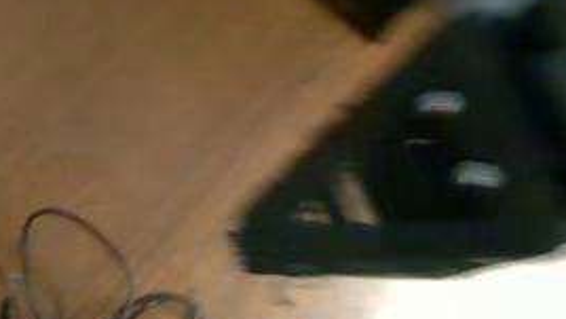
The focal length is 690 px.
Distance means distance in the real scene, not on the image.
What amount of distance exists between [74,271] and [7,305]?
0.165 ft

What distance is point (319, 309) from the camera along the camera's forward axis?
1.700 feet

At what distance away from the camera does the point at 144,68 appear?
547mm

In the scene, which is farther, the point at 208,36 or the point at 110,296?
the point at 208,36

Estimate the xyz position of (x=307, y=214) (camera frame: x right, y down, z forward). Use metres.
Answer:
(0.006, 0.015, 0.192)

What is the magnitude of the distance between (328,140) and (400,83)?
0.03m

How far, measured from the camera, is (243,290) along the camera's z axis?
1.647 feet

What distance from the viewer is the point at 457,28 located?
19.4 cm

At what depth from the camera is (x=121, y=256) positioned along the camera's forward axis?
18.85 inches

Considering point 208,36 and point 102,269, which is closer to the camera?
point 102,269

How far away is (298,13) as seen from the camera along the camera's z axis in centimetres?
62.5

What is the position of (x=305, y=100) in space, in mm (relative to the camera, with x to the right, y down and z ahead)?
(16, -50, 589)

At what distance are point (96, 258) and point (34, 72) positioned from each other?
0.16 meters

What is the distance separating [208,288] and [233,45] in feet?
0.69

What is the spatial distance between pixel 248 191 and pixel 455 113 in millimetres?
353

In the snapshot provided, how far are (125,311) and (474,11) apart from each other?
1.123 ft

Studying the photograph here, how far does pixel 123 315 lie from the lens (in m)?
0.46

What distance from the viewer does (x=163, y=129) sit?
0.53m

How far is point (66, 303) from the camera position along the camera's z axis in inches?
17.81

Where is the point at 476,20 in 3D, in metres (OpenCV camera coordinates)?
(0.051, -0.038, 0.196)
